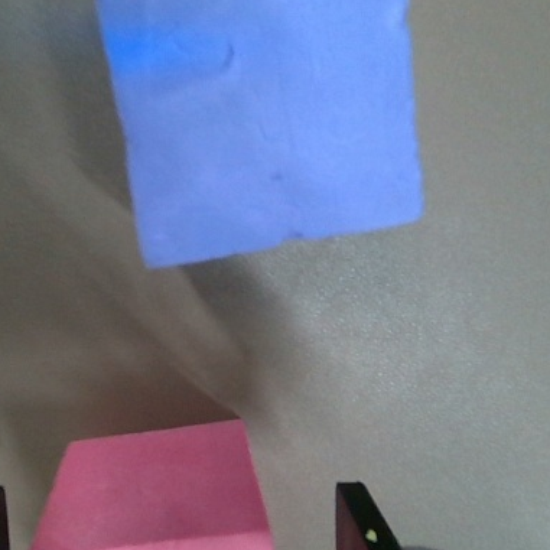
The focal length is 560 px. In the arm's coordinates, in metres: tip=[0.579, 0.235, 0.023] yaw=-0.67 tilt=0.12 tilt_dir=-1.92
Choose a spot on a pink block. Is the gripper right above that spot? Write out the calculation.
Pink block: pixel (158, 530)
Where the gripper would land: (172, 491)
Offset right in the image ≈ -0.004 m
Offset up in the image ≈ 0.006 m, after correcting for the viewing angle (in raw pixels, the point is below the landing spot)
Image right, in the arm's axes = (cos(yaw), sin(yaw)) = (cos(-0.67), sin(-0.67)) = (0.784, -0.621)
Image up, in the arm's axes = (-sin(yaw), cos(yaw)) = (0.621, 0.784)
Move = offset right · image right + offset up · image up = -0.004 · (0.784, -0.621) + 0.006 · (0.621, 0.784) = (0.001, 0.007) m
Goal = tip + move = (0.579, 0.235) + (0.001, 0.007) = (0.580, 0.242) m
Distance to move = √(0.001² + 0.007²) = 0.007 m
Lined up (within 0.02 m)? 0.007 < 0.02, so yes
